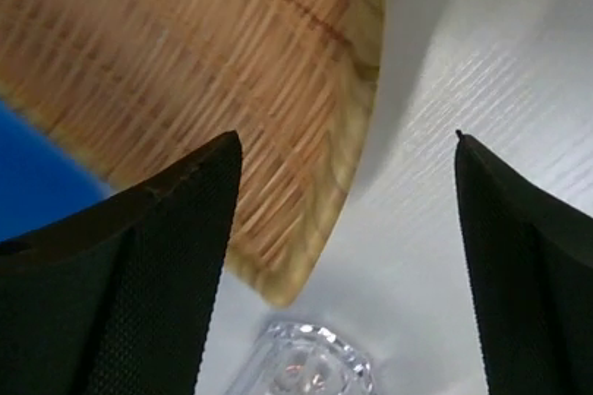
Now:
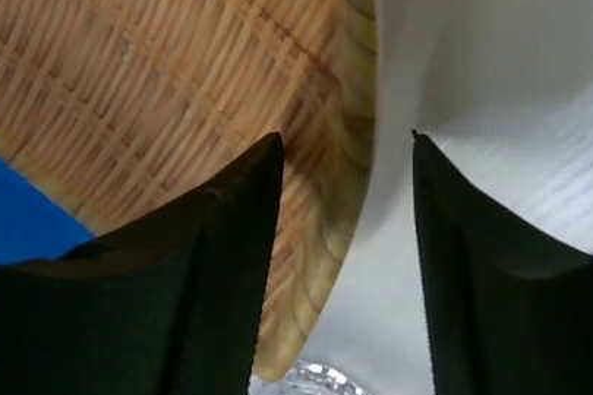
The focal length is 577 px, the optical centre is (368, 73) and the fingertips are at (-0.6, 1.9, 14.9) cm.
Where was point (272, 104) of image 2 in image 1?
[289, 72]
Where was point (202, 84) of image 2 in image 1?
[228, 60]
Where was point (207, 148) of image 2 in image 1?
[228, 115]
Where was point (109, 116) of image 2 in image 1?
[140, 92]
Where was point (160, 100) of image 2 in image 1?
[188, 76]
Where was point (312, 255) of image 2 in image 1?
[322, 191]
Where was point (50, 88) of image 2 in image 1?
[88, 68]
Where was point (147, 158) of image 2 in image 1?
[173, 127]
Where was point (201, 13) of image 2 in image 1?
[231, 0]
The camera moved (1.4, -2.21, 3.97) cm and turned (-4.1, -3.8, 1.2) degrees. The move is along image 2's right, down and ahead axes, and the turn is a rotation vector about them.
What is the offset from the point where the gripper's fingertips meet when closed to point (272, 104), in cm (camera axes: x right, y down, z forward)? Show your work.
Same point in image 1: (289, 72)
Lens distortion: small
With the camera's turn undone = (289, 72) rotated by (4.1, 3.8, -1.2) degrees = (327, 32)
Disparity in y = 32 - 104 = -72 px
Pixels from centre = 32 - 73 = -41 px
Depth = (focal length * move down - pixels from centre * move ahead) / disparity = (577 * (-2.21) - (-41) * 3.97) / (-72) = (-1275.17 - (-162.77)) / (-72) = -1112.4 / (-72) = 15.5 cm
Right of the camera = (x - centre x) * depth / focal length = (272 - 368) * 15.5 / 577 = -2.6 cm
Down from the camera = (y - centre y) * depth / focal length = (104 - 73) * 15.5 / 577 = 0.8 cm
Offset = (right, down, depth) - fingertips = (-2.6, 0.8, 15.5) - (-0.6, 1.9, 14.9) = (-2.0, -1.1, 0.6) cm
Between the fingers? maybe
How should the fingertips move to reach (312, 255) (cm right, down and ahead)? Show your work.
Same point in image 1: (322, 191)
Lens distortion: small
With the camera's turn undone = (322, 191) rotated by (4.1, 3.8, -1.2) degrees = (363, 149)
Disparity in y = 149 - 255 = -106 px
Pixels from centre = 149 - 73 = 76 px
Depth = (focal length * move down - pixels from centre * move ahead) / disparity = (577 * (-2.21) - 76 * 3.97) / (-106) = (-1275.17 - 301.72) / (-106) = -1576.89 / (-106) = 14.9 cm
Right of the camera = (x - centre x) * depth / focal length = (312 - 368) * 14.9 / 577 = -1.4 cm
Down from the camera = (y - centre y) * depth / focal length = (255 - 73) * 14.9 / 577 = 4.7 cm
Offset = (right, down, depth) - fingertips = (-1.4, 4.7, 14.9) - (-0.6, 1.9, 14.9) = (-0.8, 2.8, 0.0) cm
Between the fingers? no
